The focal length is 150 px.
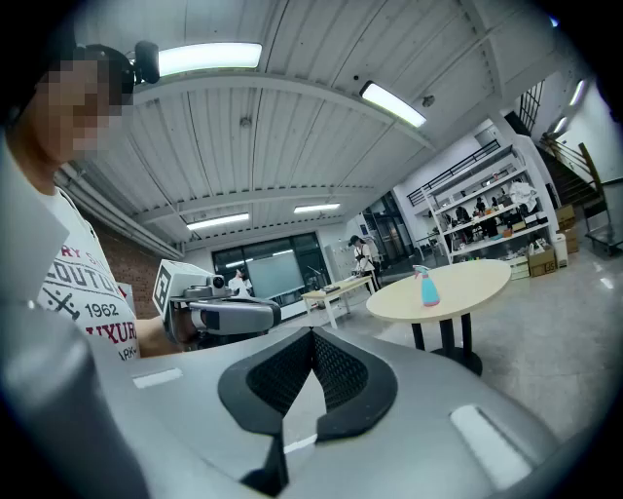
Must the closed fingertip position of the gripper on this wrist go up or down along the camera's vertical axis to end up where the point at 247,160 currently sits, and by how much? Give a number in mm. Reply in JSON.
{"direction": "up", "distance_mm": 1428}

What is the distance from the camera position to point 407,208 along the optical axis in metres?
6.39

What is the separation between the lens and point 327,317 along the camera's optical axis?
3.41 metres

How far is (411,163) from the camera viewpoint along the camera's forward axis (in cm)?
282.2

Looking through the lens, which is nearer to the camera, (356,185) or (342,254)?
(356,185)

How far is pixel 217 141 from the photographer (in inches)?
54.43

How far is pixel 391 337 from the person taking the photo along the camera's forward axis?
5.519ft

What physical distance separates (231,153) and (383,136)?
97.04 inches

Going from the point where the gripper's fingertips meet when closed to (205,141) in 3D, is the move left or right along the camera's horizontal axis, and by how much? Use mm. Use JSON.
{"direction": "left", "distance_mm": 1281}

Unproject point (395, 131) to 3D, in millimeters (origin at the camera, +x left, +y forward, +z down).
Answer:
(-1447, 1902, -2105)

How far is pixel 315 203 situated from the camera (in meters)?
3.91

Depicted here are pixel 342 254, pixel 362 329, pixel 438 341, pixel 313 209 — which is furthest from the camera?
pixel 342 254

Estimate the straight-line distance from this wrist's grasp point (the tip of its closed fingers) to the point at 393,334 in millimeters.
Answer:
2246

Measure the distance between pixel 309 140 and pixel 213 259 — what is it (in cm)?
405.6

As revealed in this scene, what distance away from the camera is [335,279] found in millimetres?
4907

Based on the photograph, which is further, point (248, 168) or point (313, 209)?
point (313, 209)

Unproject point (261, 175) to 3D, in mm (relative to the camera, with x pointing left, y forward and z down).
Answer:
(866, 2291, -1329)

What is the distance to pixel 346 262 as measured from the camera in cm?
477.3

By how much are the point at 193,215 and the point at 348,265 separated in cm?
446.2

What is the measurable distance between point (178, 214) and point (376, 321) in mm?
3959

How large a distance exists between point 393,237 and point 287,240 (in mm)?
4548

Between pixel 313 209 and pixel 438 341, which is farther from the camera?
pixel 313 209

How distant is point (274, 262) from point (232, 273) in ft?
4.50

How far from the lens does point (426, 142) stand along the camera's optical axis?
2.01m

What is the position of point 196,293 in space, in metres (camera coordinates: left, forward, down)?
(0.148, 0.157, 0.052)

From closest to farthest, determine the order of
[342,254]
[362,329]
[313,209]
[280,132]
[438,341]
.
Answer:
[438,341], [280,132], [362,329], [313,209], [342,254]

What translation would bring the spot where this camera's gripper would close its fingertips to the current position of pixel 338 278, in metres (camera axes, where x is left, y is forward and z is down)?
(-0.871, 4.609, 0.766)
